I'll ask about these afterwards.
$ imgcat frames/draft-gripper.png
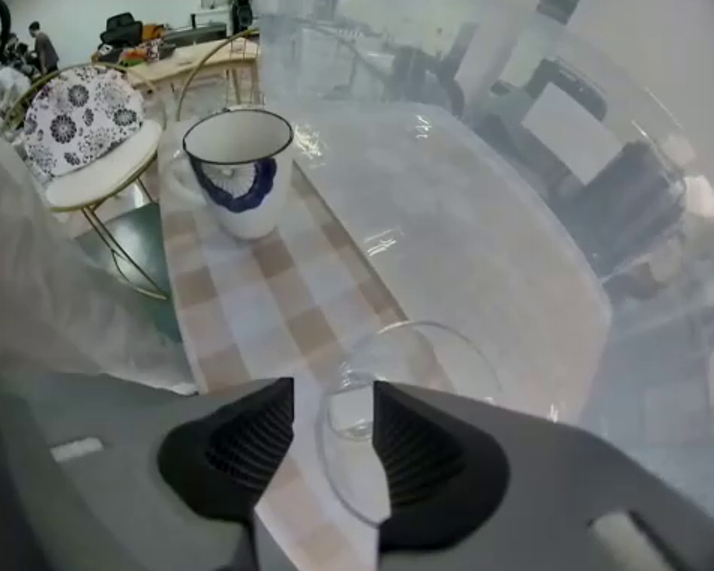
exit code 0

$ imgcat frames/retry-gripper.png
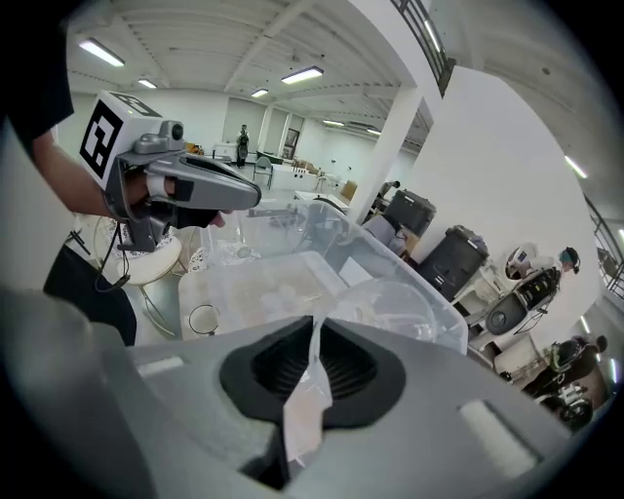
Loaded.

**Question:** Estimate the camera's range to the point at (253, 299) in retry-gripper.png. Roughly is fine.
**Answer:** 46 centimetres

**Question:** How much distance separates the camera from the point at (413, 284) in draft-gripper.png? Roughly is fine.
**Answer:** 22 centimetres

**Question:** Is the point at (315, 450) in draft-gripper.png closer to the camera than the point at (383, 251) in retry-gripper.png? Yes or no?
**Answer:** yes

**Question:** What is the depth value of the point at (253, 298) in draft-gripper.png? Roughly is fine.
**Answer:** 17 centimetres

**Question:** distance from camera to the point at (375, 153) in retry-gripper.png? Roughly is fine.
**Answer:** 162 centimetres

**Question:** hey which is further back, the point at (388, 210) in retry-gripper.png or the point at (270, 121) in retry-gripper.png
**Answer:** the point at (270, 121) in retry-gripper.png

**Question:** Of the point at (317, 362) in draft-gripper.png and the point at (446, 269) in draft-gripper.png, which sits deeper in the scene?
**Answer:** the point at (446, 269) in draft-gripper.png

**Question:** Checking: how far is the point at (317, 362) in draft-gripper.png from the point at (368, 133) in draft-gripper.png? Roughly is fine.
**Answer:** 35 centimetres

